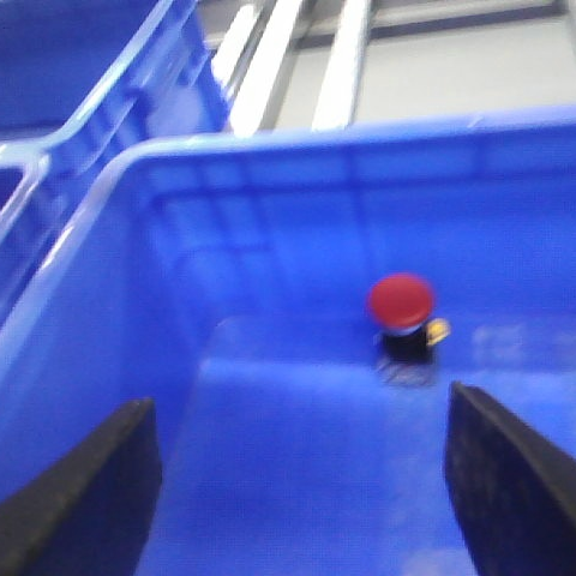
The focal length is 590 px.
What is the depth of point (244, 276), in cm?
40.8
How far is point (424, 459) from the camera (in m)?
0.344
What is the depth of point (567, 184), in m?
0.307
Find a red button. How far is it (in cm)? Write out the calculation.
Location: (401, 300)
Edges: (369, 300), (433, 300)
Size in the image = 433 - 369 = 64 px
True size ~ 3.6 cm
Distance from the camera = focal length * true size / size in the image = 590 * 3.6 / 64 = 33.2 cm
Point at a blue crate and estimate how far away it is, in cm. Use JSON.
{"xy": [203, 285], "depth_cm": 41.5}
